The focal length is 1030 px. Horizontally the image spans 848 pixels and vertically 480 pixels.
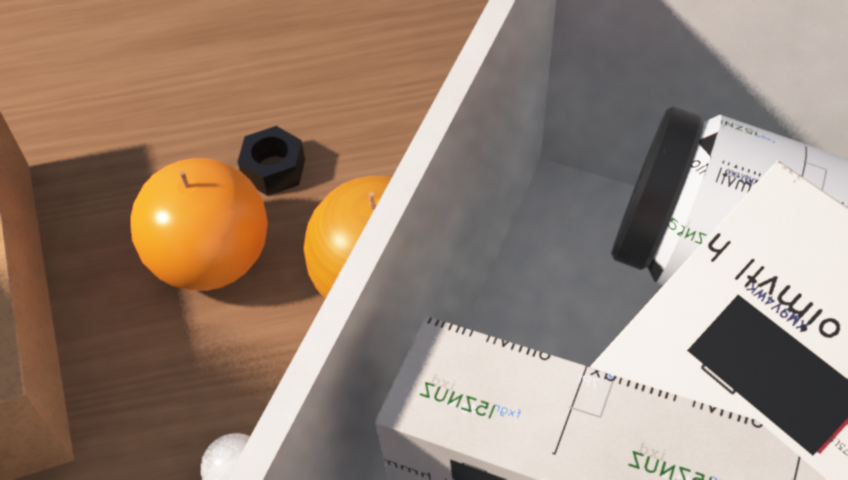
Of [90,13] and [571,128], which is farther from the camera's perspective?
[90,13]

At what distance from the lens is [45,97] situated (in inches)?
24.18

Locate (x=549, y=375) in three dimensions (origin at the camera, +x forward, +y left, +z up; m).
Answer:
(0.327, -0.040, -0.043)

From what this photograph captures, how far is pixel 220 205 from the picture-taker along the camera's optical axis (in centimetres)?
49.1

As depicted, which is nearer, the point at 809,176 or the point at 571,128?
the point at 809,176

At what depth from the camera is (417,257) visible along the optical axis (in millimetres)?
380

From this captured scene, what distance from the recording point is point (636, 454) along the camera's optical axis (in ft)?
1.01

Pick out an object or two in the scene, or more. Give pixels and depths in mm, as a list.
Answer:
- nut (268, 148): 576 mm

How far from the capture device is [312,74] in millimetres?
619

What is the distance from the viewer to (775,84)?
0.47 m

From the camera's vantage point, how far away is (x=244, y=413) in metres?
0.49

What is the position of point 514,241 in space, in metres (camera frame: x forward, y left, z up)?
(0.540, -0.047, -0.001)

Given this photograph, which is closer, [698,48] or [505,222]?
[698,48]

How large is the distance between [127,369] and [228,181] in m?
0.10

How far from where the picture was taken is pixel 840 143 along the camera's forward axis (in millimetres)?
480

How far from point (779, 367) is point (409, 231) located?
0.421ft

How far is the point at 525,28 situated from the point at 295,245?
0.595 ft

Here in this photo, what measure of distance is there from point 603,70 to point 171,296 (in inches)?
9.65
